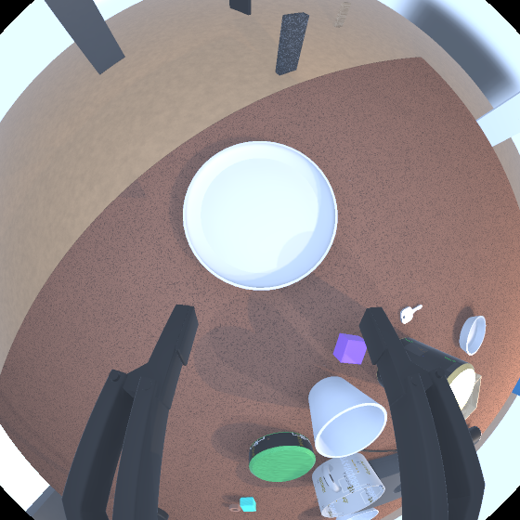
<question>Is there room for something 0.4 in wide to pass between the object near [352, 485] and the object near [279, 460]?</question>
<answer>yes</answer>
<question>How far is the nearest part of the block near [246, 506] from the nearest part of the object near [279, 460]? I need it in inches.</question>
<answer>4.4</answer>
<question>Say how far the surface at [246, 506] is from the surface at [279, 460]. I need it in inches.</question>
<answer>7.0</answer>
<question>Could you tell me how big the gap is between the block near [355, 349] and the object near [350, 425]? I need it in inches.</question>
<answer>1.0</answer>
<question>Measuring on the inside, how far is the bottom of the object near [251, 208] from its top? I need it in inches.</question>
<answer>0.4</answer>
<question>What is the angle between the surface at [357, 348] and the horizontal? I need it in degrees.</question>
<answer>0</answer>
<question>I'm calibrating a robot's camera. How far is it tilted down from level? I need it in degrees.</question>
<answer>87</answer>
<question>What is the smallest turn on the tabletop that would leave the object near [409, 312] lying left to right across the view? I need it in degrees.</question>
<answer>18</answer>
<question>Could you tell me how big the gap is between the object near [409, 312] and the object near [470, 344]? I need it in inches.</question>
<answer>4.8</answer>
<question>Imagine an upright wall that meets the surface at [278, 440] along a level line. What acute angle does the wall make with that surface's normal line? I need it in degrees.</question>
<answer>90</answer>
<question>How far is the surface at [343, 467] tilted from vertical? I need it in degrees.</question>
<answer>2</answer>
